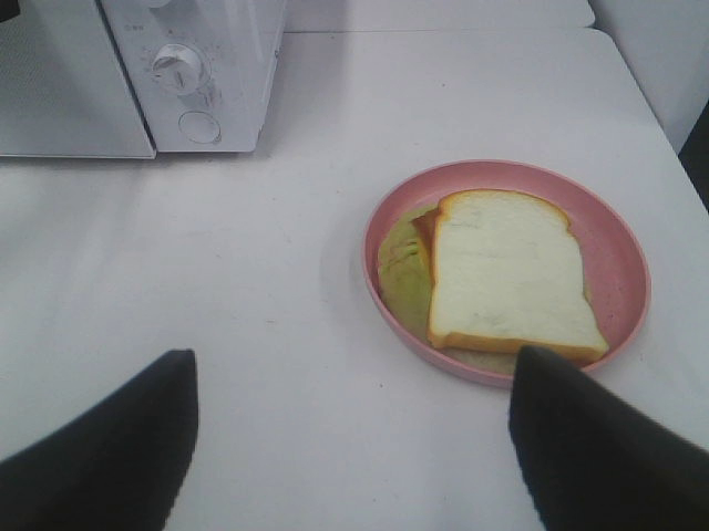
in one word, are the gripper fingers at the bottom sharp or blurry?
blurry
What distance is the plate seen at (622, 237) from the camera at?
17.0 inches
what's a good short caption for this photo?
bread on a pink plate
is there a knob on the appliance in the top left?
yes, there is
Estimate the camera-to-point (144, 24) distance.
16.8 inches
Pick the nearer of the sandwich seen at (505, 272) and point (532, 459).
Point (532, 459)
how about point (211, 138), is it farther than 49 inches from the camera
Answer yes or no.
No
